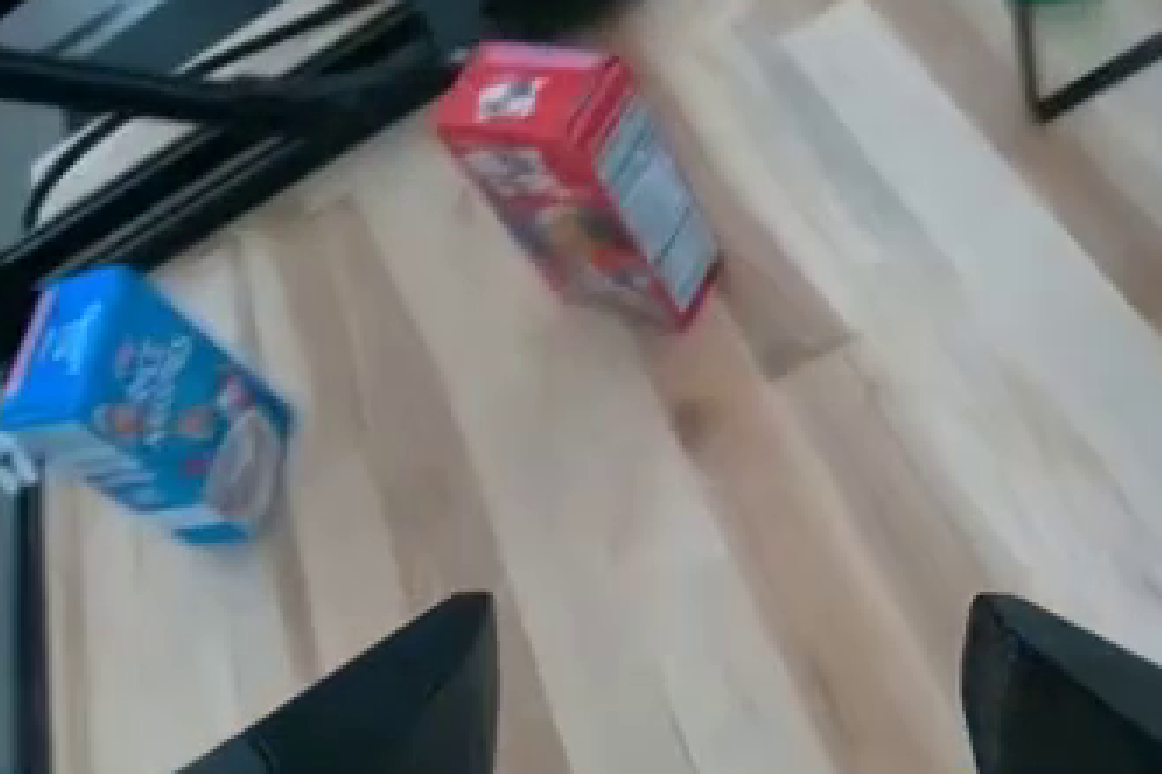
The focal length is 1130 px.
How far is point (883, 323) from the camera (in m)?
0.463
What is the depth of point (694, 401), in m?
0.480
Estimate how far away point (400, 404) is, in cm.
54.4
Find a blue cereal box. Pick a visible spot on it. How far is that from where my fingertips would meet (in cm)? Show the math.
Where the fingertips would meet: pixel (742, 644), depth ≈ 10.9 cm
Blue cereal box: pixel (141, 408), depth ≈ 47.1 cm
Ahead = object depth − fingertip depth = 47.1 − 10.9 = 36.2 cm
Right of the fingertips ≈ -21.6 cm
Down from the fingertips ≈ -3.7 cm
Total distance = √(ahead² + right² + down²) = √(36.2² + (-21.6)² + (-3.7)²) = 42.3 cm
